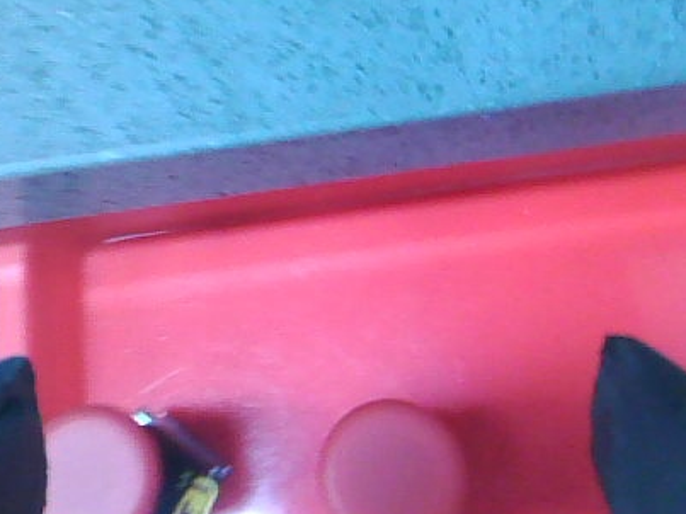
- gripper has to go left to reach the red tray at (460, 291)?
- No
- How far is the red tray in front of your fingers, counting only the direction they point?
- 174 mm
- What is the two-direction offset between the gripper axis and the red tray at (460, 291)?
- Right 50 mm, down 73 mm
